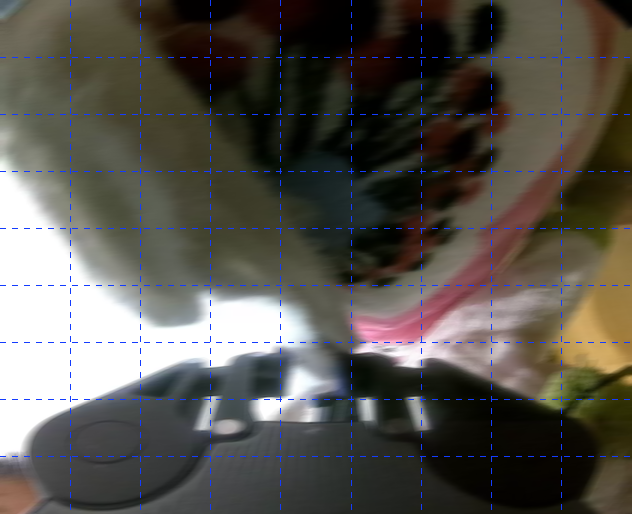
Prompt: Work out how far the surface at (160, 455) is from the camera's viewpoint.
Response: 4.5 centimeters

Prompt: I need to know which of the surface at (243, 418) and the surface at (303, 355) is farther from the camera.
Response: the surface at (303, 355)

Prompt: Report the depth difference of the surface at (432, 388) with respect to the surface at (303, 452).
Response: 2.1 centimeters

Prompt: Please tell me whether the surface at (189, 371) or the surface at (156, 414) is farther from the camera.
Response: the surface at (189, 371)

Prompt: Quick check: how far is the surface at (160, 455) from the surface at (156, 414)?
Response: 1.4 centimeters

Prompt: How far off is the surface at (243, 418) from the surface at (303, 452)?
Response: 1.8 centimeters

